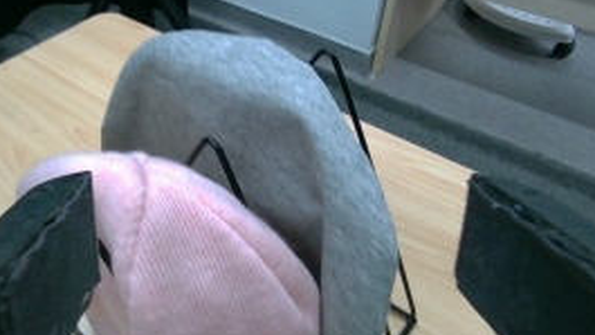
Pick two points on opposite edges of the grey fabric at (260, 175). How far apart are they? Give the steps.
True span ≈ 17.2 cm
Edge pixels: (155, 40), (382, 333)
Span in pixels = sqrt((382 - 155)^2 + (333 - 40)^2) = 371 px
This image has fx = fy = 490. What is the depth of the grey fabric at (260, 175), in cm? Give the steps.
Distance from the camera = focal length * true span / span in pixels = 490 * 17.2 / 371 = 22.7 cm
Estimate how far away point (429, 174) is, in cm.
43.4
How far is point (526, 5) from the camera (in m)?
1.169
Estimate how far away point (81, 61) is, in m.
0.561
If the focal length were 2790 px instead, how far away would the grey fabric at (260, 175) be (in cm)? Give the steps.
Distance from the camera = focal length * true span / span in pixels = 2790 * 17.2 / 371 = 129.3 cm
